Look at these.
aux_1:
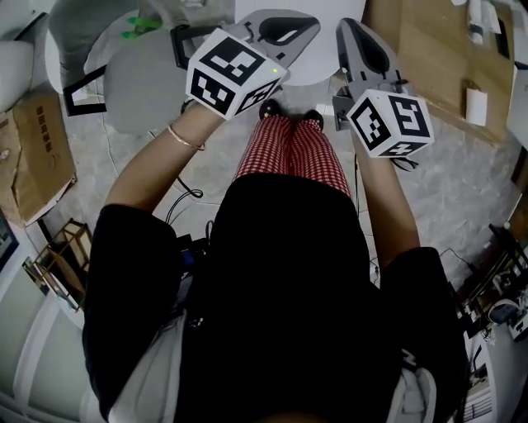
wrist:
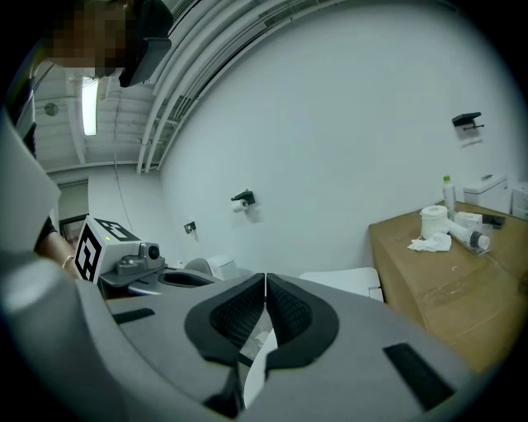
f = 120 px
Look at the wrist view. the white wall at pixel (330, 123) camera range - 605 millimetres
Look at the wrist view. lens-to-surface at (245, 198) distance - 985 millimetres
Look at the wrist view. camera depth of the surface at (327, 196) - 704 millimetres
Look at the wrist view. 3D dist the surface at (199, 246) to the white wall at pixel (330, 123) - 1949 millimetres
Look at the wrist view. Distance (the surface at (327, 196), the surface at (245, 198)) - 596 millimetres
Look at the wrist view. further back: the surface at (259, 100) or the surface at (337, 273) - the surface at (259, 100)
